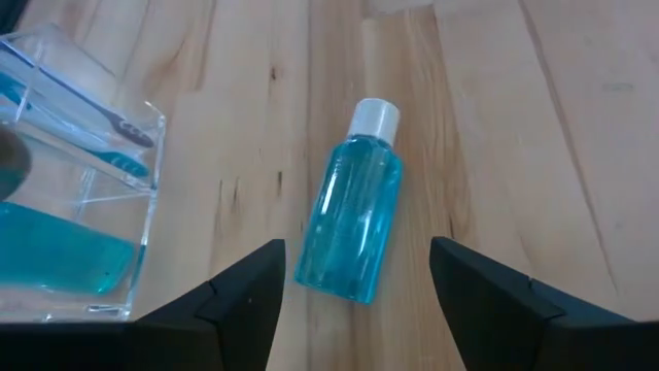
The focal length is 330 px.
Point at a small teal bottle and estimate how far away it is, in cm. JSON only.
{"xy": [350, 223], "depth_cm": 14.2}
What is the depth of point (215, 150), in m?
0.203
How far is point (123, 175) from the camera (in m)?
0.184
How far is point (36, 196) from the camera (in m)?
0.235
